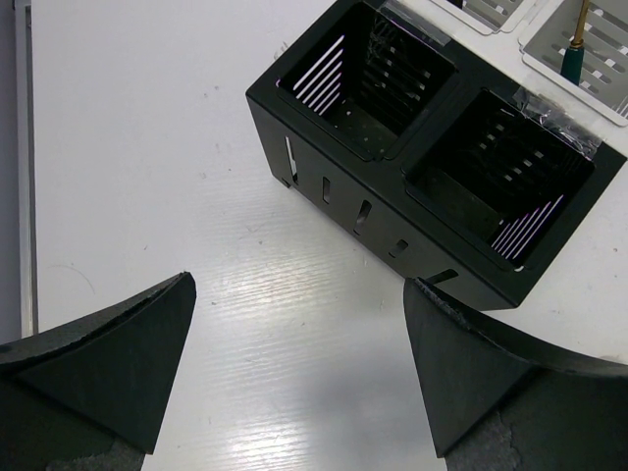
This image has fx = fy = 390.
* **distance from camera to the black caddy seen at x=334, y=177:** 23.1 cm
* **the black caddy seen at x=334, y=177 left or right of hand:** Right
